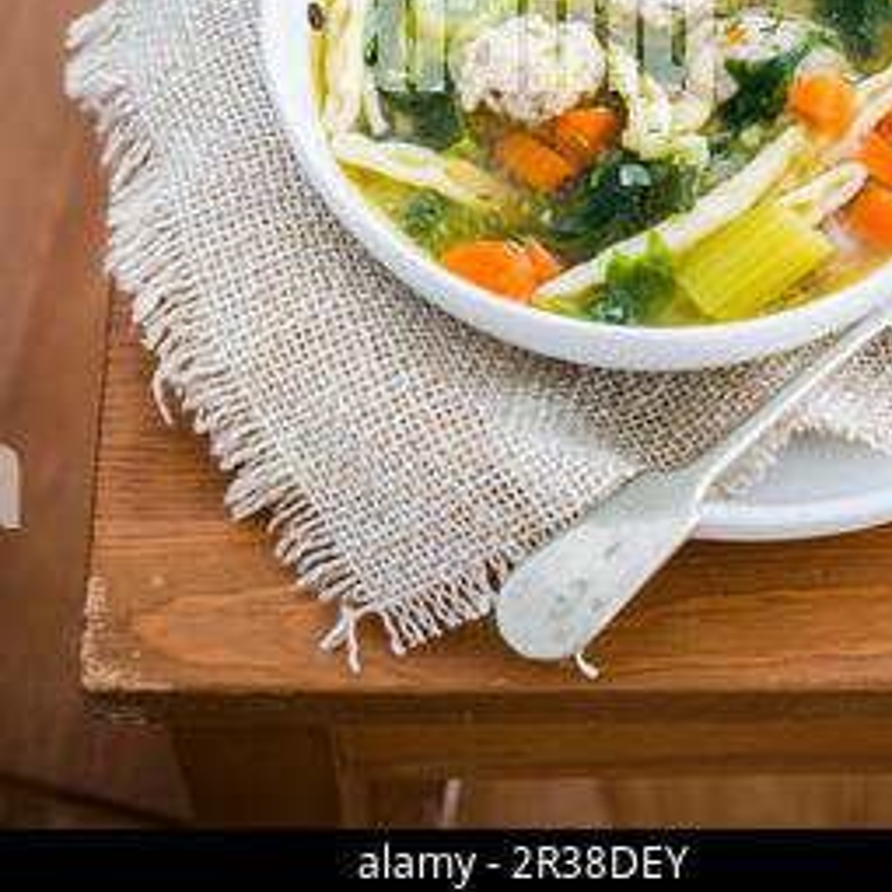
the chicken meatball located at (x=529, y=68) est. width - 3.4 centimeters
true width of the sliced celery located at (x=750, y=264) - 2.1 centimeters
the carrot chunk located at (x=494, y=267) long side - 2.2 centimeters
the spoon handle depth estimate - 74.3 centimeters
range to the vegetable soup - 79.9 centimeters
